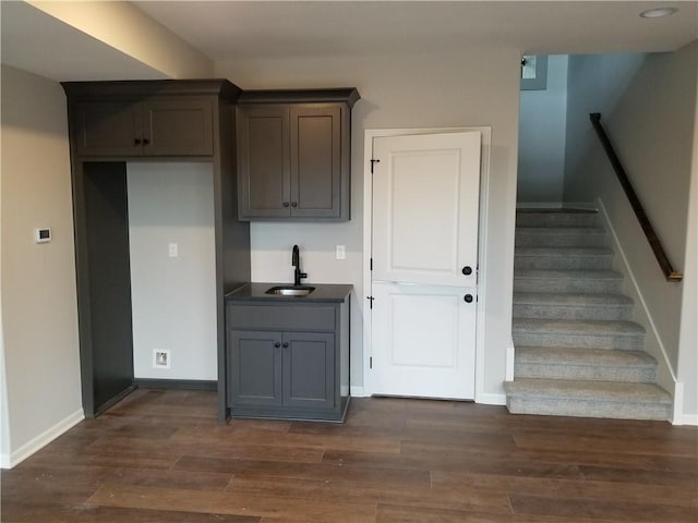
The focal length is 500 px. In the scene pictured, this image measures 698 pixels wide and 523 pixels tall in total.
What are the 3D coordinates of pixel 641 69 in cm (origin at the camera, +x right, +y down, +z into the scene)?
(240, -157, 408)

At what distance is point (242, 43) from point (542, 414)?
11.2ft

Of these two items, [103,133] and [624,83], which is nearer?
[103,133]

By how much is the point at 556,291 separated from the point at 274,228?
8.31 feet

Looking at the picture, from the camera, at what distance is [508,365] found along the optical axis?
3.79 m

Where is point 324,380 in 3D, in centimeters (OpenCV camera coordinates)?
(-17, 83, 345)

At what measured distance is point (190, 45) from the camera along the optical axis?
348 cm

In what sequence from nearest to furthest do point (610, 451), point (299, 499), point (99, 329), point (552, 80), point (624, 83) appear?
point (299, 499)
point (610, 451)
point (99, 329)
point (624, 83)
point (552, 80)

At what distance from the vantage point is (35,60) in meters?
2.79

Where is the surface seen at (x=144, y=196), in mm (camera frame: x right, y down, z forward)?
(-1632, -518, 3982)

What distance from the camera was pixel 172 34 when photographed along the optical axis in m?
3.23

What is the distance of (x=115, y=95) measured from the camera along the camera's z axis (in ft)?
10.9

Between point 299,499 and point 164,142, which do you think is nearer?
point 299,499

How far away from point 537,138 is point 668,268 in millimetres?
2933

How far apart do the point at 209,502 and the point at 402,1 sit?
288 cm

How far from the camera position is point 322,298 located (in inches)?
134

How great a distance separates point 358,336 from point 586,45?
8.71ft

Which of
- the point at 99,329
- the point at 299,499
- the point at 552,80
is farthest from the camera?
the point at 552,80

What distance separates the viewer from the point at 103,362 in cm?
372

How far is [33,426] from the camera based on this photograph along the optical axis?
122 inches

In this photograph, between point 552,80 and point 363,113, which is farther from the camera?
point 552,80

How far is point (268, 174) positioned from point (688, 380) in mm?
3285

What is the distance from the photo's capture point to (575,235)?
483cm
